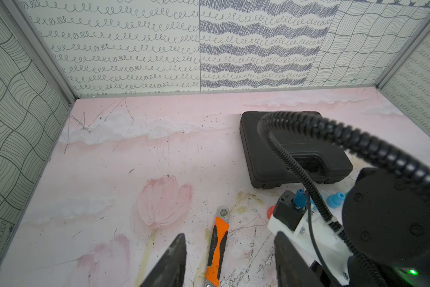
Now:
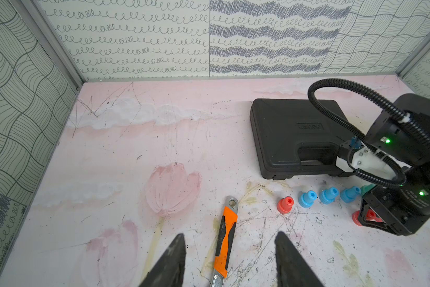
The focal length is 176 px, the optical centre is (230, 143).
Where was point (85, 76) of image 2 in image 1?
[77, 92]
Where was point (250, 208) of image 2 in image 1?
[241, 217]
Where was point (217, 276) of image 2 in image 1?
[209, 286]
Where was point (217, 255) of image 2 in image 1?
[209, 265]
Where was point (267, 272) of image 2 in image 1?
[258, 280]
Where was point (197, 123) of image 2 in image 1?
[189, 136]
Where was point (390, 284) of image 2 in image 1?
hidden
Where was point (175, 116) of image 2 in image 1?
[168, 130]
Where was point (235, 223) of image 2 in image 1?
[226, 232]
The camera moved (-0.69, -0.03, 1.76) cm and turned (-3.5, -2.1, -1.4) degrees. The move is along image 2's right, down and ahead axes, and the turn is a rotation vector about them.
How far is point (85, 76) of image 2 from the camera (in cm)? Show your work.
Same point in image 1: (77, 92)
Lens distortion: small, but non-square pixels can throw off triangulation
Depth by eye ≈ 52.7 cm
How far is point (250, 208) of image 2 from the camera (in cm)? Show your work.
Same point in image 1: (241, 217)
Lens distortion: small, but non-square pixels can throw off triangulation
Depth by eye ≈ 35.2 cm
